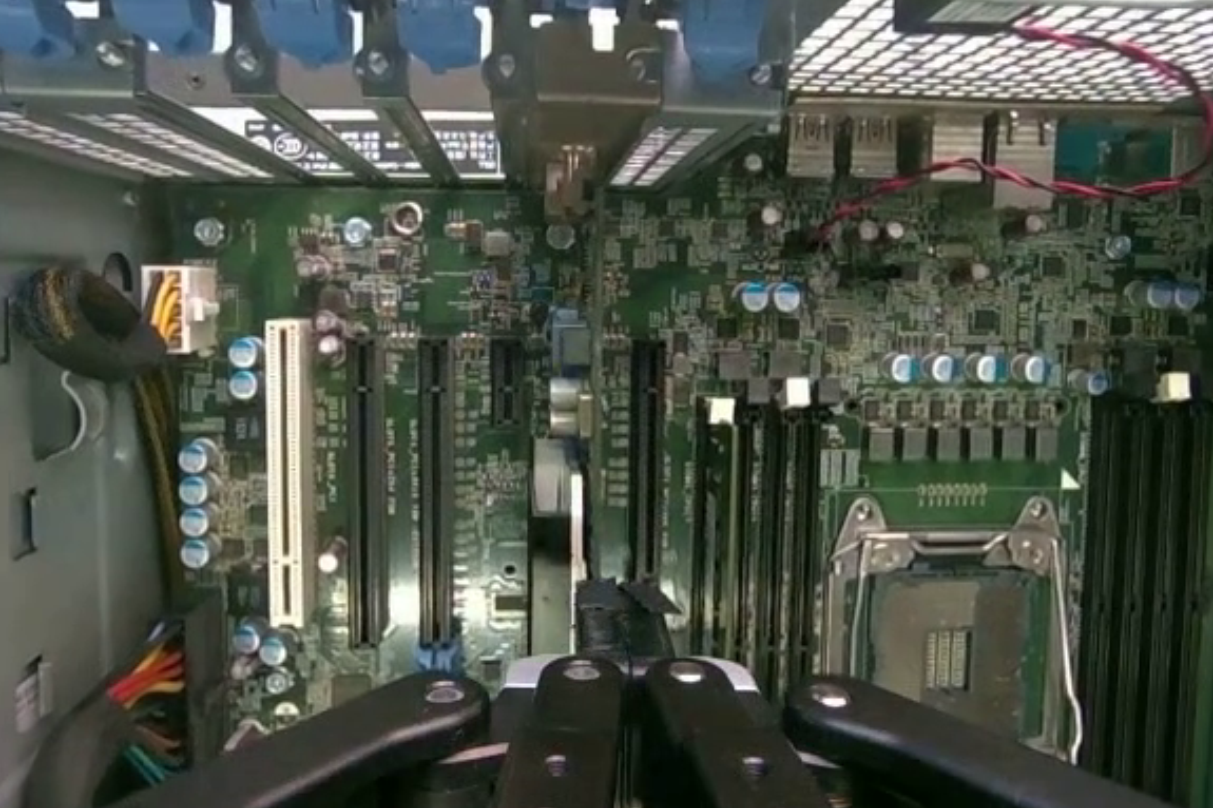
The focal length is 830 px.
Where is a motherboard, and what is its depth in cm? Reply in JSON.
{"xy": [800, 427], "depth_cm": 24.5}
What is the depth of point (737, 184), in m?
0.243
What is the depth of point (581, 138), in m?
0.158
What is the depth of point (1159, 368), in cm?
25.2
